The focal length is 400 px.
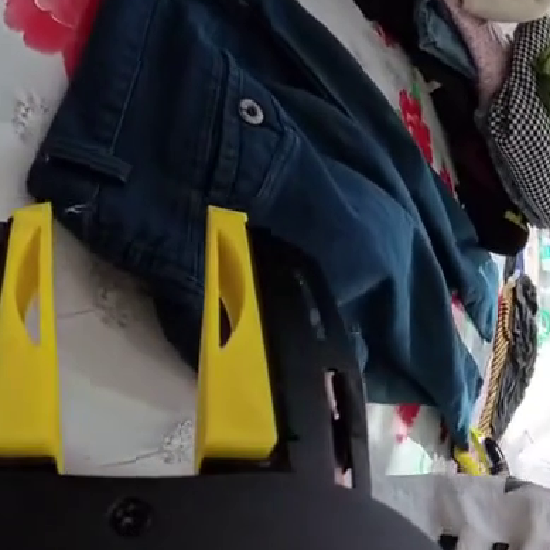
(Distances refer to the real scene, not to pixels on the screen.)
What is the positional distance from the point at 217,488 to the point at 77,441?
213mm

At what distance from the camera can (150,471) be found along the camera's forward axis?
0.263m

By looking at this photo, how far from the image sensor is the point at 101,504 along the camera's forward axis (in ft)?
0.161

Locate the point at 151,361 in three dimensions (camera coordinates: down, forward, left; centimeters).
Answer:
(6.1, 26.3, 8.1)

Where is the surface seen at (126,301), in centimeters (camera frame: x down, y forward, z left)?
(1.9, 24.5, 9.4)

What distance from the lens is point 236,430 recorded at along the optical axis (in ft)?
0.233

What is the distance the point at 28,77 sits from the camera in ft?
0.616

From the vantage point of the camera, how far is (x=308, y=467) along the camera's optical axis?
0.228 feet

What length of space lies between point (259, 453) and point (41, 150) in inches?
8.14

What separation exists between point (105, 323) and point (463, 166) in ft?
2.737

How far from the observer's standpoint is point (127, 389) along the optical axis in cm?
24.9

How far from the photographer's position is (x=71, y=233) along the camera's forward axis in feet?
0.696

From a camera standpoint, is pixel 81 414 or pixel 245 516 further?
pixel 81 414

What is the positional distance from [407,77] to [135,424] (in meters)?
0.707

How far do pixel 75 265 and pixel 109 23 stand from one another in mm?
167

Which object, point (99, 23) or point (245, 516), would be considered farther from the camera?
point (99, 23)

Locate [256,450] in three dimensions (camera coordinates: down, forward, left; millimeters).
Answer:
(32, 70, 2)

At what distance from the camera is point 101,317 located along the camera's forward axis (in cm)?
23.1

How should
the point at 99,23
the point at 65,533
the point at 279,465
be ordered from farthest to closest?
1. the point at 99,23
2. the point at 279,465
3. the point at 65,533

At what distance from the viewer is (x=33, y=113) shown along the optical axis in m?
0.193

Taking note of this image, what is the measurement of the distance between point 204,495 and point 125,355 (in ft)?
0.692

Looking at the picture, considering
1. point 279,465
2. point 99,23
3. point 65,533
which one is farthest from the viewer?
point 99,23
